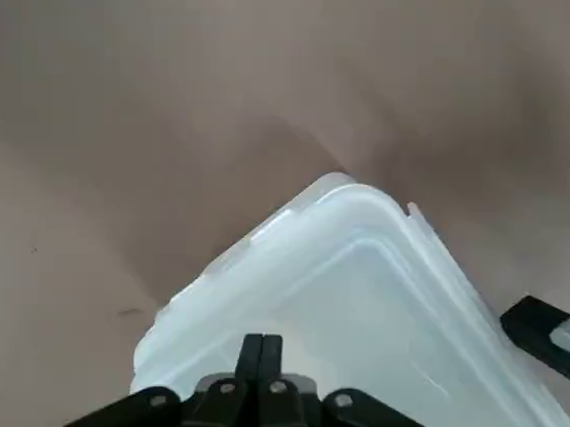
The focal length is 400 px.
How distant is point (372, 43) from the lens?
0.840 feet

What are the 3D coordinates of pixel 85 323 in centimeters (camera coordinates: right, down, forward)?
(-15.9, 8.8, 31.3)

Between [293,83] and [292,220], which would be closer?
[292,220]

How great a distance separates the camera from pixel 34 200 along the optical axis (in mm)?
290

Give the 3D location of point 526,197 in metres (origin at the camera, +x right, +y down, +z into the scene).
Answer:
(0.167, -0.011, 0.274)

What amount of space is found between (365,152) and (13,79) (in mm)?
243

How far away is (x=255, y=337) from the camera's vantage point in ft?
0.476

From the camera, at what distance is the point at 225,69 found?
0.264 m

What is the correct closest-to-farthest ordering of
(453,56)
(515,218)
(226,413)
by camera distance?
(226,413) → (453,56) → (515,218)

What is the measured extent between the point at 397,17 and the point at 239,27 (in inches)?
3.93

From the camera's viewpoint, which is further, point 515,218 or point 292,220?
point 515,218

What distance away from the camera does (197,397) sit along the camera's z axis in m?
0.105

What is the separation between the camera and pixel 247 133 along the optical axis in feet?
0.895

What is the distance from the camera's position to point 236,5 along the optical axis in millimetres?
254

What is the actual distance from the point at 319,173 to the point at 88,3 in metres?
0.185

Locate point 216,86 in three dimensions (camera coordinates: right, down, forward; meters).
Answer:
(-0.046, -0.084, 0.267)

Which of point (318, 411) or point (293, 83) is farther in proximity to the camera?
point (293, 83)

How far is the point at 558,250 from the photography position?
0.282m

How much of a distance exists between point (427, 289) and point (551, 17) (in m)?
0.207

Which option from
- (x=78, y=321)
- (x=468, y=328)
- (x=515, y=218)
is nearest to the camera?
(x=468, y=328)

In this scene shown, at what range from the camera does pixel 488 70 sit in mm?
257

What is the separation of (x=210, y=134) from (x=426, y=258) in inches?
6.76

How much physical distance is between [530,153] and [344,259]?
0.191 m
